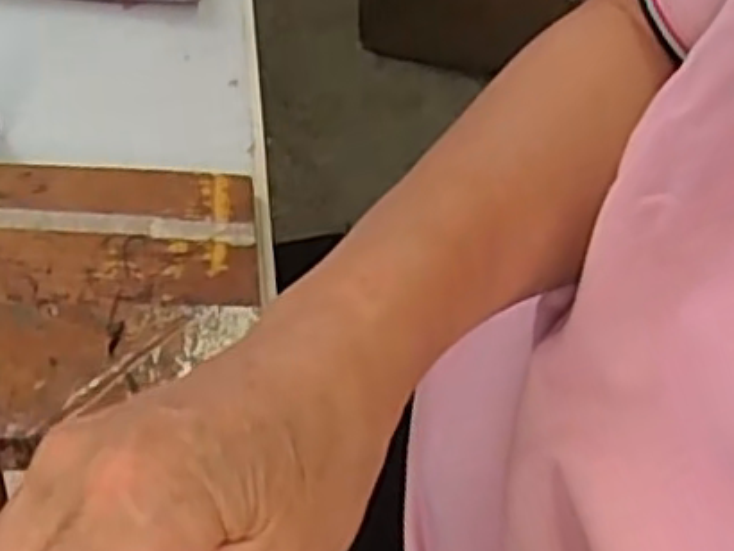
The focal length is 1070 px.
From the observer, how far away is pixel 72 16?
487mm

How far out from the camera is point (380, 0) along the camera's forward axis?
153.2 cm

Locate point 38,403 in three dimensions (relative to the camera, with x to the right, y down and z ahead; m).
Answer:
(-0.116, 0.046, 0.376)

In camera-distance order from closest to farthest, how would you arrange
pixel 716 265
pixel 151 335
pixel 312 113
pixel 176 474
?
pixel 176 474 < pixel 716 265 < pixel 151 335 < pixel 312 113

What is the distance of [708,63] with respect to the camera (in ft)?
0.94

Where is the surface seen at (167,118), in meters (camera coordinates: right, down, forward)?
(-0.090, -0.070, 0.474)

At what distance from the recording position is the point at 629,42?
0.36 metres

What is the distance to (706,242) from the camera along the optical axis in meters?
0.31

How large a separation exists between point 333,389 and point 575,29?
0.615ft

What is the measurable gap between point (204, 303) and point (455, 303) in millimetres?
145

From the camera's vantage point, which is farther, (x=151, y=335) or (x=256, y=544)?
(x=151, y=335)

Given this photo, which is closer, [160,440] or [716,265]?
[160,440]

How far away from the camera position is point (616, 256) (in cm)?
32.5

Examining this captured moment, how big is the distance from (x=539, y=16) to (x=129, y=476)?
1.30m

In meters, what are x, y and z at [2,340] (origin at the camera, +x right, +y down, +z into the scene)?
(-0.133, 0.025, 0.385)

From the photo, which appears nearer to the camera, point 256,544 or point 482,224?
point 256,544

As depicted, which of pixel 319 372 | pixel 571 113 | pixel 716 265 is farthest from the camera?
pixel 571 113

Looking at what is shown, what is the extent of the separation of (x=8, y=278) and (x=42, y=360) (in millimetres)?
37

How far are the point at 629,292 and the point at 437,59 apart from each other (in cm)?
124.0

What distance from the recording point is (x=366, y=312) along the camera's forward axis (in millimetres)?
271

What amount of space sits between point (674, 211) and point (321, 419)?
12.5 cm

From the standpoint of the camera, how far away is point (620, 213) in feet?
1.05

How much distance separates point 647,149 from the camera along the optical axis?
308 mm
